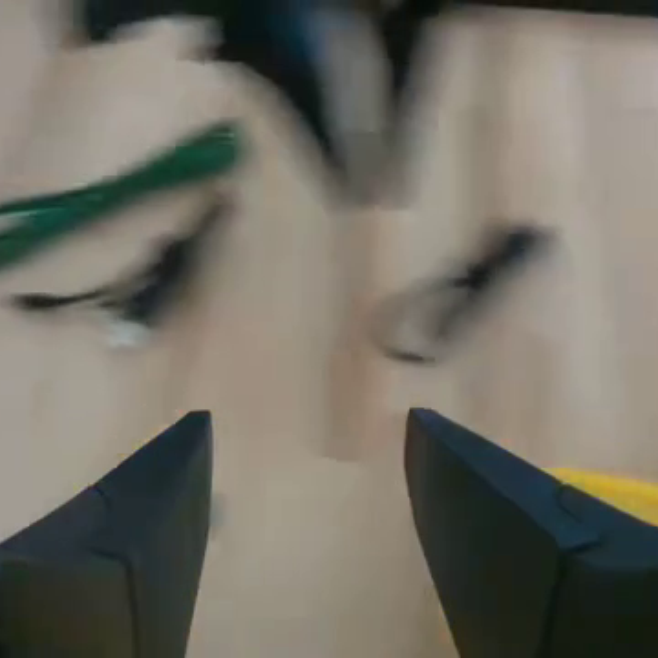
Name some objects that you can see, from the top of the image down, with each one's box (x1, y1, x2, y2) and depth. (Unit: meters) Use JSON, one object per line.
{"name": "black cable", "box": [9, 197, 230, 329], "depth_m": 0.295}
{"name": "black cable", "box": [373, 227, 550, 364], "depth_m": 0.305}

